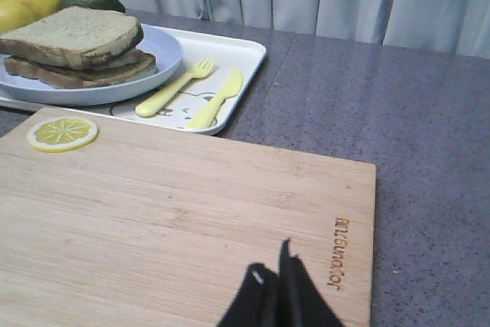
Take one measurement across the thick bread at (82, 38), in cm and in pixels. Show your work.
True span ≈ 14.1 cm
Endpoints: (13, 30), (135, 45)
Span in the image = √((135 − 13)² + (45 − 30)²) = 123 px
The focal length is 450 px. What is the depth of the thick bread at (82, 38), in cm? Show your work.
Distance from the camera = focal length × true span ÷ span in the image = 450 × 14.1 ÷ 123 = 51.6 cm
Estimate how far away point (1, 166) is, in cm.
37.2
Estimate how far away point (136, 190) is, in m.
0.359
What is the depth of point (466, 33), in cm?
69.2
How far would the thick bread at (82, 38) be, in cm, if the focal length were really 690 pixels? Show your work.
Distance from the camera = focal length × true span ÷ span in the image = 690 × 14.1 ÷ 123 = 79.1 cm
